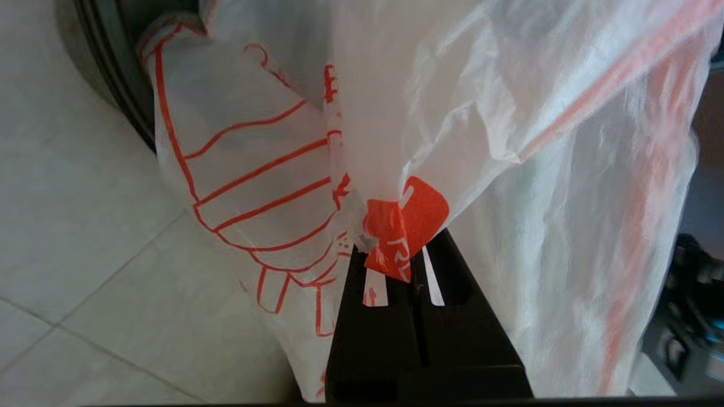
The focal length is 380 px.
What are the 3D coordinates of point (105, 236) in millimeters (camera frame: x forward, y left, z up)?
(398, 274, -35)

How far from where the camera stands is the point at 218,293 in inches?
20.32

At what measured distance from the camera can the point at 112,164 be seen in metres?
0.386

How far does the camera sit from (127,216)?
408 mm

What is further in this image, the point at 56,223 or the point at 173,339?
the point at 173,339

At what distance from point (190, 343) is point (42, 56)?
36.9cm

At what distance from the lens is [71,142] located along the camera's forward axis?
35.6cm

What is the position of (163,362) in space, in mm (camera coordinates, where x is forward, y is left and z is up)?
(485, 261, -209)

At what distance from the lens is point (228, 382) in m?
0.568

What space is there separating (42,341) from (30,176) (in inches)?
6.84

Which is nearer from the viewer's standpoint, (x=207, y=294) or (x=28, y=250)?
(x=28, y=250)

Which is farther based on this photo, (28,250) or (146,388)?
(146,388)

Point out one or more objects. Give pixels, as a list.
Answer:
- small red logo (402, 228)

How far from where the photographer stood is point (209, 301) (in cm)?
51.0

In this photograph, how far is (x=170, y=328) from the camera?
479 mm

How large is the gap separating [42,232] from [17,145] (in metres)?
0.084

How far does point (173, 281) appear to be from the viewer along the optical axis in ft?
1.526

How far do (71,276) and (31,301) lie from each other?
1.46 inches
